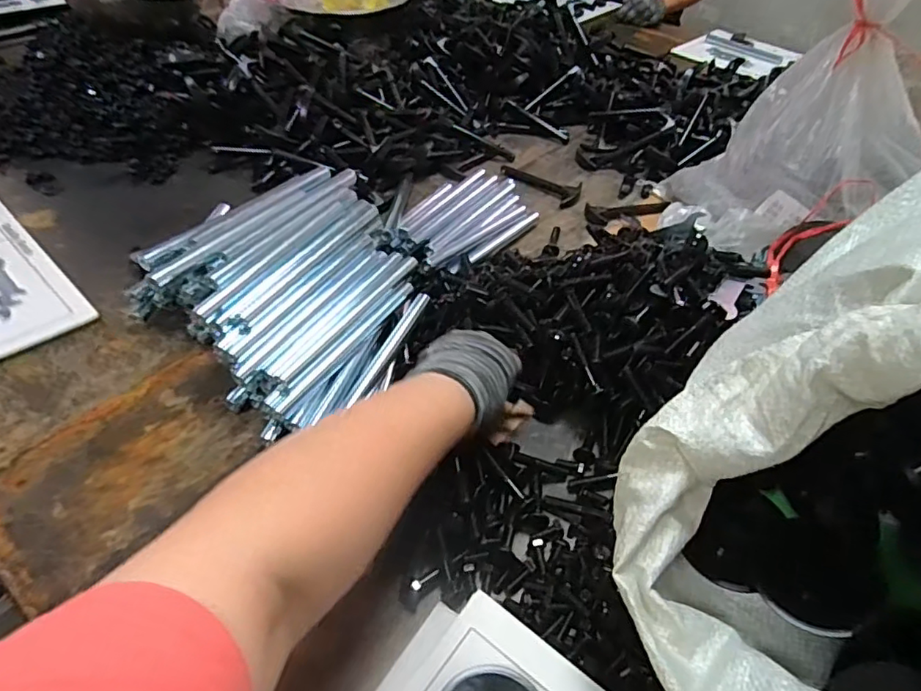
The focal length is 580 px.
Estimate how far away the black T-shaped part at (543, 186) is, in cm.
78.8
